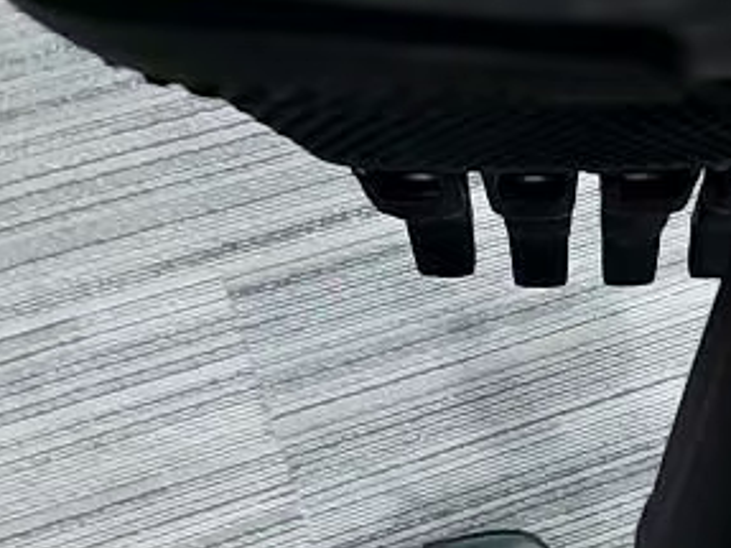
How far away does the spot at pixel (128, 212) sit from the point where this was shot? 67.6 cm.
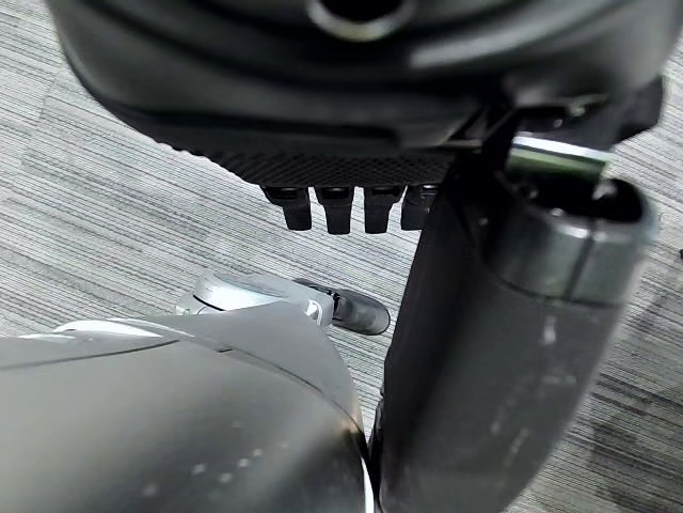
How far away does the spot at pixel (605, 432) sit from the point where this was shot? 57.3 cm.
